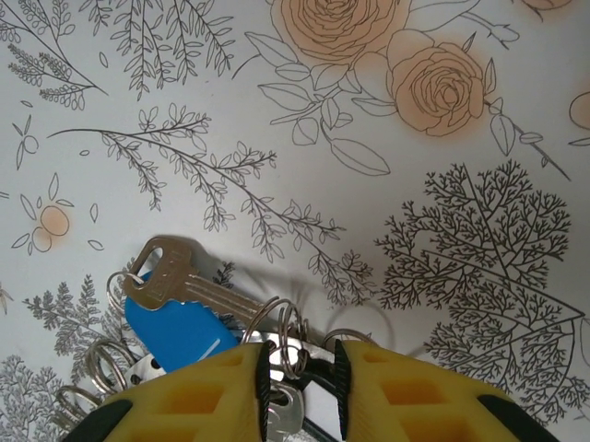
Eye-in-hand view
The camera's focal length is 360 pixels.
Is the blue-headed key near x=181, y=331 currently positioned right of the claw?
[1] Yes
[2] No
[2] No
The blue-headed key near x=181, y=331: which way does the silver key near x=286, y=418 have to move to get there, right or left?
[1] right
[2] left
[2] left
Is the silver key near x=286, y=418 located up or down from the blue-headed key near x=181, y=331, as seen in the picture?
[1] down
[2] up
[1] down
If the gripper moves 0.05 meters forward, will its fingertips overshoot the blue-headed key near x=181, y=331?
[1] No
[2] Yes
[2] Yes
